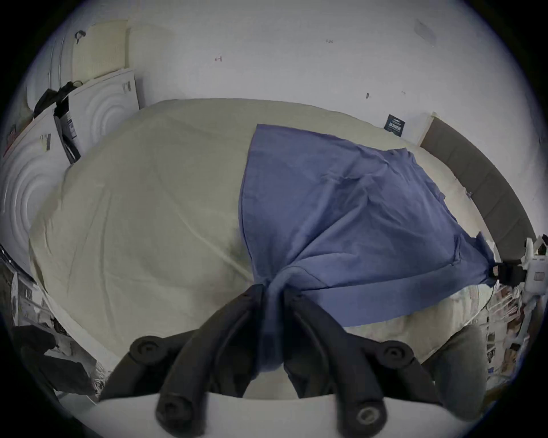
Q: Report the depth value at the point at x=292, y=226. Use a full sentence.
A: The camera sees the point at x=292, y=226 at a depth of 0.200 m.
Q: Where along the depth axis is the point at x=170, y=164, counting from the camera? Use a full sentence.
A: From the viewpoint of this photo, the point at x=170, y=164 is 0.272 m away.
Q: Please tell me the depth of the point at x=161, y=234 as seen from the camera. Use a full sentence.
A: The picture puts the point at x=161, y=234 at a depth of 0.183 m.
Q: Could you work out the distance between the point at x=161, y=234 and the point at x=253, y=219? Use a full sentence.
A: The straight-line distance between the point at x=161, y=234 and the point at x=253, y=219 is 0.128 m.
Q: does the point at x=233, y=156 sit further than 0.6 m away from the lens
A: no
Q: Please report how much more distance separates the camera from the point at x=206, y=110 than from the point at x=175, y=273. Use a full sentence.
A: The depth gap between the point at x=175, y=273 and the farther point at x=206, y=110 is 0.371 m.
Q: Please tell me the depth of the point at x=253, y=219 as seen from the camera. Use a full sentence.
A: The distance from the camera to the point at x=253, y=219 comes out to 0.205 m.
